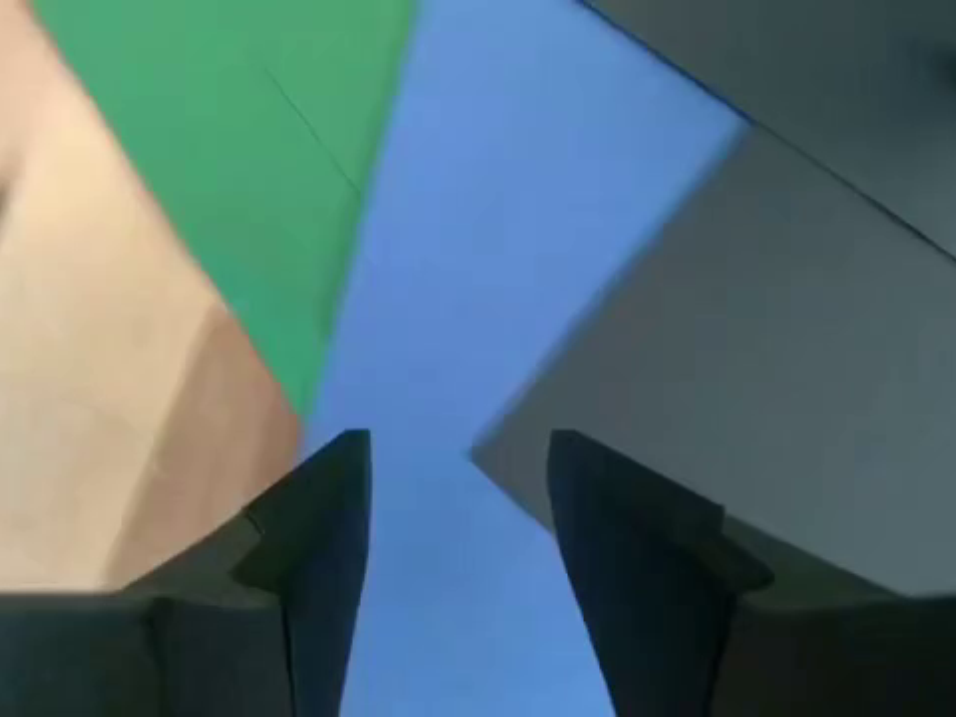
### Determine if the blue sheet at (506, 299) is positioned left of the end effector. (Y/N)
N.

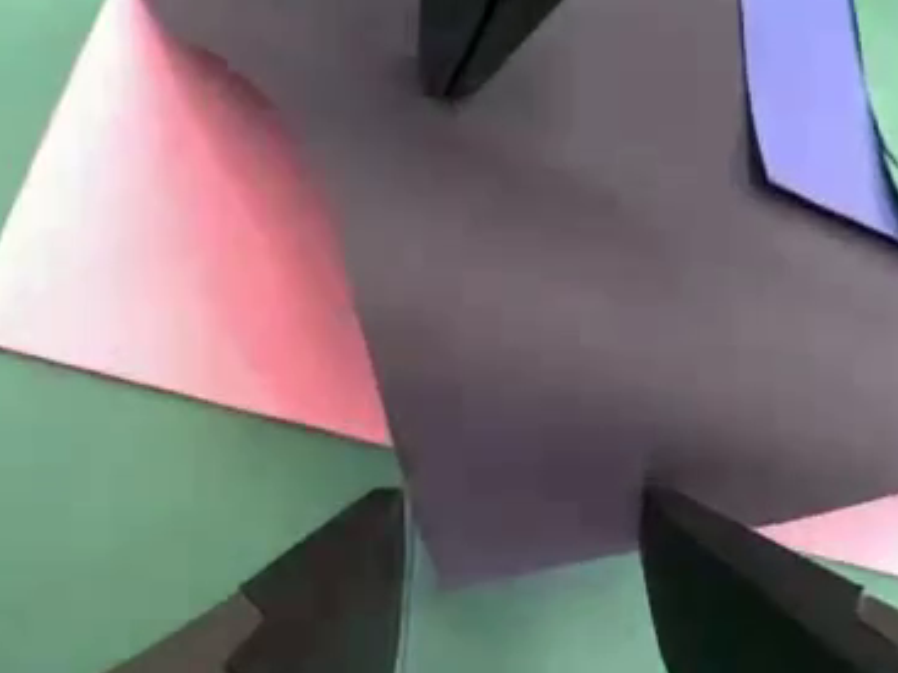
### Determine if the small pink sheet at (182, 233) is positioned left of the end effector. (Y/N)
Y.

